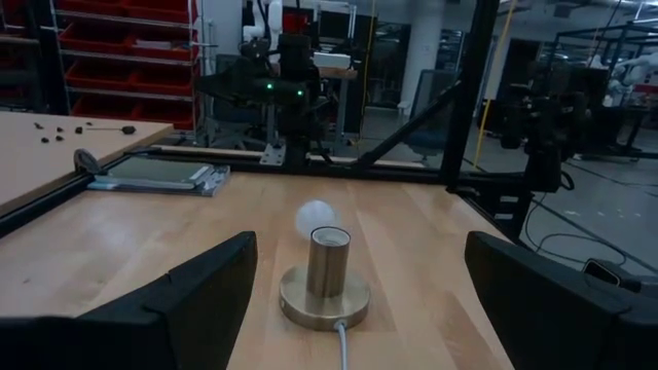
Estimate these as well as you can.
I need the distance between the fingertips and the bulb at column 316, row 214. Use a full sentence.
The straight-line distance between the gripper tips and the bulb at column 316, row 214 is 36.0 cm.

